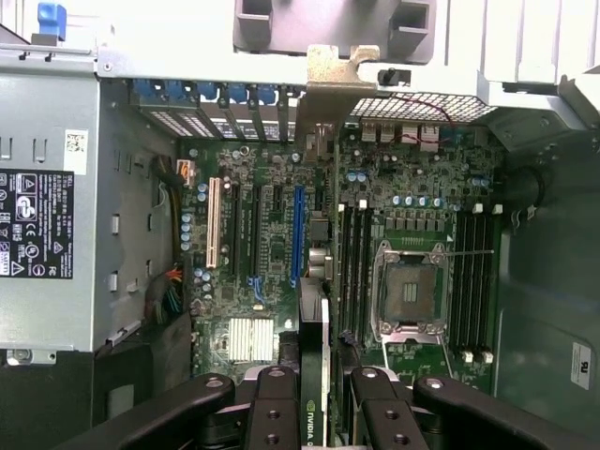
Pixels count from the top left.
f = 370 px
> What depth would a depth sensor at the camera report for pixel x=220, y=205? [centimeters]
35.7cm
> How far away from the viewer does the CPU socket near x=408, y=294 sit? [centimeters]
37.0cm
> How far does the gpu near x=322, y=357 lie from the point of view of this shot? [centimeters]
12.9cm
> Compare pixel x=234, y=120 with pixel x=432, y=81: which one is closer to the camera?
Pixel x=432, y=81
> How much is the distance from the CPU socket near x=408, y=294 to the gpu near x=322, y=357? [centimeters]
26.3cm
